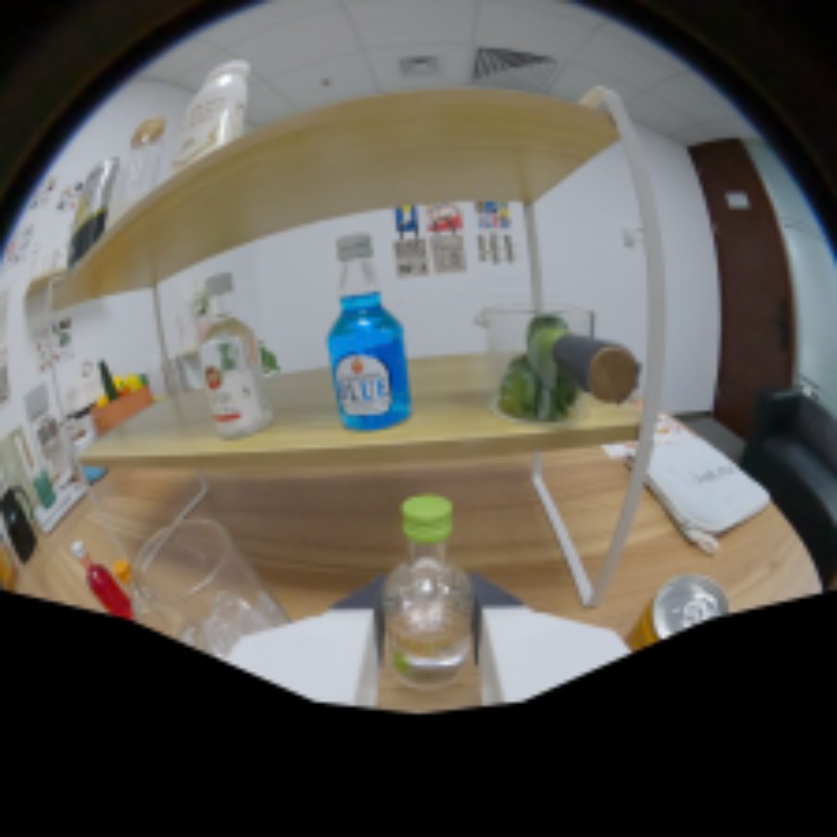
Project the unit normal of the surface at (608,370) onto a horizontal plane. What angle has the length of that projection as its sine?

~89°.

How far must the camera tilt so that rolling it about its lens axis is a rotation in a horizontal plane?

~69°.

